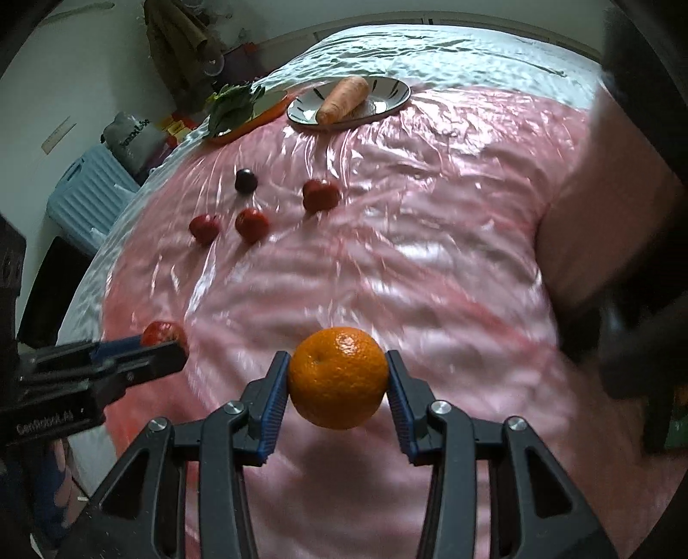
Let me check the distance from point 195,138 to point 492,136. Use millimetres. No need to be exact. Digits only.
600
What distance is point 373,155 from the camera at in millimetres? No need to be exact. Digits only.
240
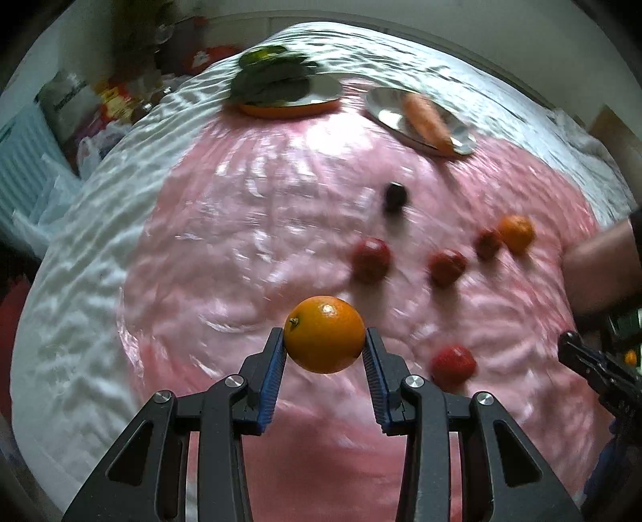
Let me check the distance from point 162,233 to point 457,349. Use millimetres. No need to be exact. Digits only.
249
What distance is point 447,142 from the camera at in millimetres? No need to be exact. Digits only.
237
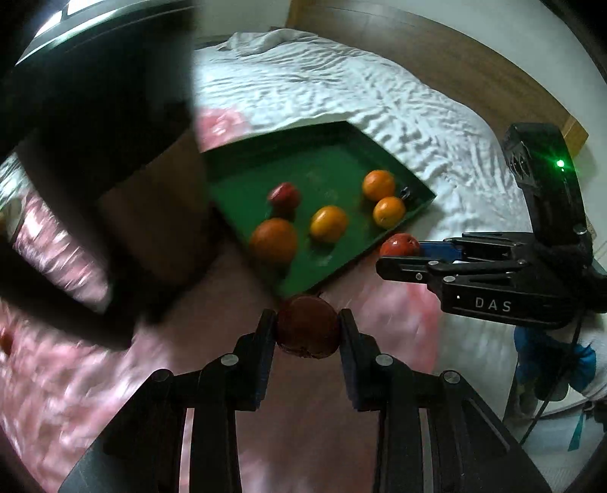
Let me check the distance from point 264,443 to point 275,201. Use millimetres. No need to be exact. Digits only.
229
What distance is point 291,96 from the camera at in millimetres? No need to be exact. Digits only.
463
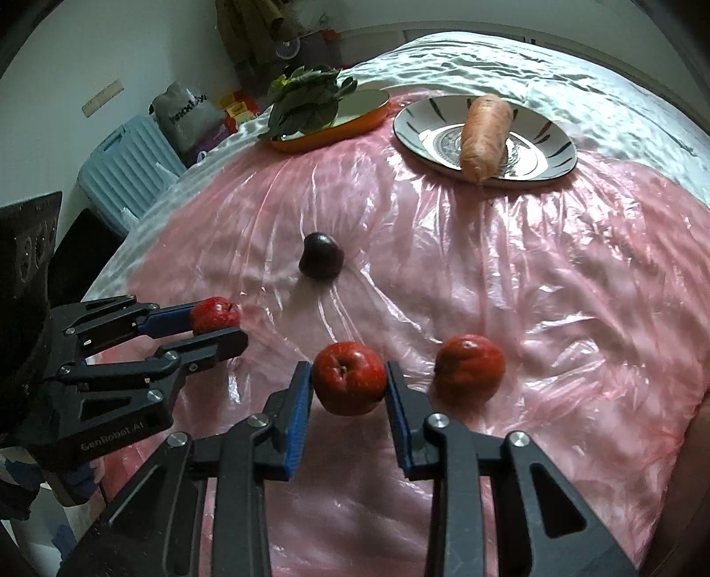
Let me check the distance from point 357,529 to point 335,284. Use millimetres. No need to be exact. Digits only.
135
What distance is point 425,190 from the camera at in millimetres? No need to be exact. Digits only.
188
